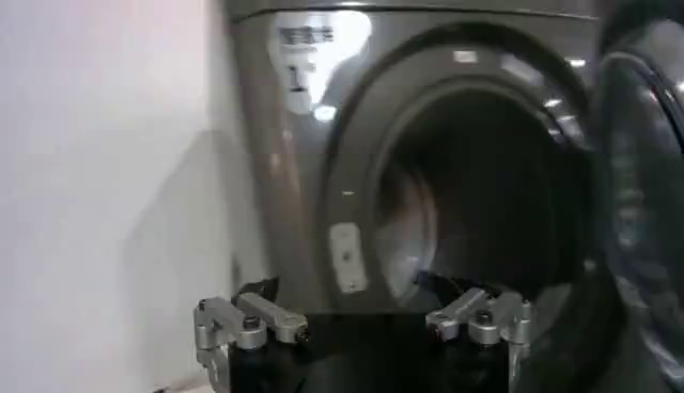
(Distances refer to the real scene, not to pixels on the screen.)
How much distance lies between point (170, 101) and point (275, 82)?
35.62 inches

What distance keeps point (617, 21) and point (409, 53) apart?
470 mm

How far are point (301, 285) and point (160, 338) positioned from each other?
891mm

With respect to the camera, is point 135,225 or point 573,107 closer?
point 573,107

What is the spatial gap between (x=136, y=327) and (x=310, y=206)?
942 mm

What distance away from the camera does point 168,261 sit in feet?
3.65

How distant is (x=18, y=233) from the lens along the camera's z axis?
98.8cm

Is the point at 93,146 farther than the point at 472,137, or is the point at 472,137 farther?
the point at 93,146

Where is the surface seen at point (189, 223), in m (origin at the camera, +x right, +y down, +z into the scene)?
(-0.490, 0.088, 1.149)

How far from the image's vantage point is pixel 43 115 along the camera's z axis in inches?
40.78

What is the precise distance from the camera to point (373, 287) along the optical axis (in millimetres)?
440

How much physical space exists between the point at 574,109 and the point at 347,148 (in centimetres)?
38.9

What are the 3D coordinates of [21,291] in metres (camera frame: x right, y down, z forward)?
(-0.883, 0.262, 0.975)

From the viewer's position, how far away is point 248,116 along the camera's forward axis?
43.6 cm

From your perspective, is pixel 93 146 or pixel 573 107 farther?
pixel 93 146

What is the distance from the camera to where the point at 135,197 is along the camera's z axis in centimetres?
110.0

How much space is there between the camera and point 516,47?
0.53 meters

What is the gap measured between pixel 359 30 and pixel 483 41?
19.8cm

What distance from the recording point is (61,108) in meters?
1.05

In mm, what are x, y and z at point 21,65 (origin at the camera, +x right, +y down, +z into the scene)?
(-933, -386, 1031)

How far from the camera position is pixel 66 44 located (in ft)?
3.53
